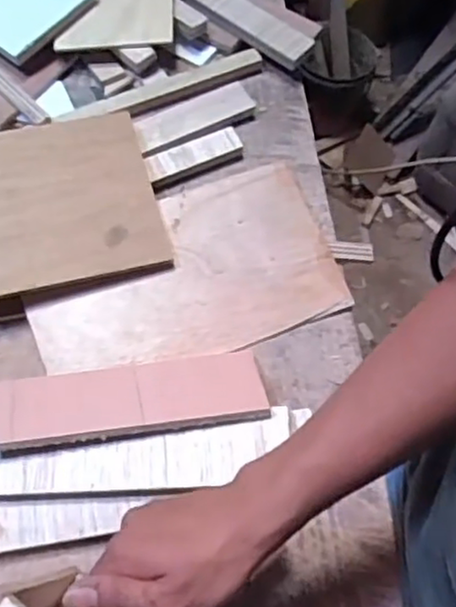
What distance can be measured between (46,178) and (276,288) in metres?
0.26

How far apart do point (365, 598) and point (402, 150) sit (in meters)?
1.28

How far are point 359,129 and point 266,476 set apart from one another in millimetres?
1423

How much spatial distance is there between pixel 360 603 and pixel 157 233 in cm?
36.8

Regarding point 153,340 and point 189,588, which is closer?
point 189,588

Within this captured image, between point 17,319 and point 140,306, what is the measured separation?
12.3 centimetres

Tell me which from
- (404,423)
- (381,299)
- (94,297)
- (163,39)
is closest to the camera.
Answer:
(404,423)

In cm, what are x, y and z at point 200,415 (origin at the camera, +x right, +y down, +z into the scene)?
(-2.4, 9.4, 57.0)

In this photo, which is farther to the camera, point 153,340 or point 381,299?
point 381,299

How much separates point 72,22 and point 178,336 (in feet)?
1.35

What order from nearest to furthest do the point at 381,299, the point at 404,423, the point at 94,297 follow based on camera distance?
the point at 404,423
the point at 94,297
the point at 381,299

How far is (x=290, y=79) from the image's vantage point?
0.79 m

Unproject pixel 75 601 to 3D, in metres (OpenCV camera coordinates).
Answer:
(-0.095, 0.184, 0.415)

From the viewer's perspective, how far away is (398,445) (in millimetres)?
408

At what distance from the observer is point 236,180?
692 millimetres

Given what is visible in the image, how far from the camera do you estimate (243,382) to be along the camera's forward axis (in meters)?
0.61

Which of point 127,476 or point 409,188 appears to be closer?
point 127,476

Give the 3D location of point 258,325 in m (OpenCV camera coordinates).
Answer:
(0.028, 0.021, 0.657)

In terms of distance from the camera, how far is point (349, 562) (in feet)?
1.89

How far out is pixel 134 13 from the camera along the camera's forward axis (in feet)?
2.49

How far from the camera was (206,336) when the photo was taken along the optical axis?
64.6cm

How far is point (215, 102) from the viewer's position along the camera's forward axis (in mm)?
759

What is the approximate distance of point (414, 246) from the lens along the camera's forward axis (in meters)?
1.60
